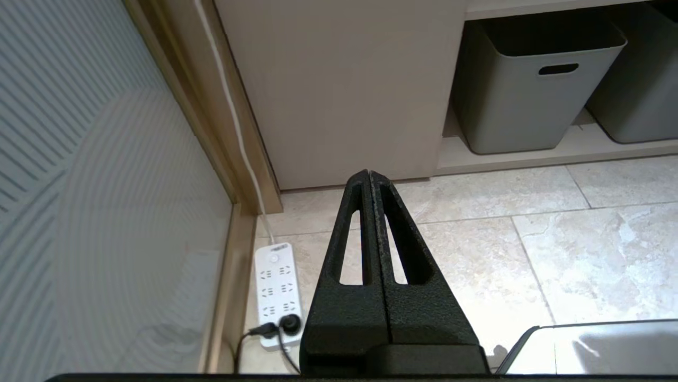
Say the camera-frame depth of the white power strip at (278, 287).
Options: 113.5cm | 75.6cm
75.6cm
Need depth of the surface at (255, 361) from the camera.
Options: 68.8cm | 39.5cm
68.8cm
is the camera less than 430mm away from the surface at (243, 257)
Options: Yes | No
No
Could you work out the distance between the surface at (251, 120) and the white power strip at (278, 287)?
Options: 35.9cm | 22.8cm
35.9cm
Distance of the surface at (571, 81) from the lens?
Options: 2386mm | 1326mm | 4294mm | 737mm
737mm
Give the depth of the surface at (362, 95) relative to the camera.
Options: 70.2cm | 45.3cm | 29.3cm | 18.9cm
70.2cm
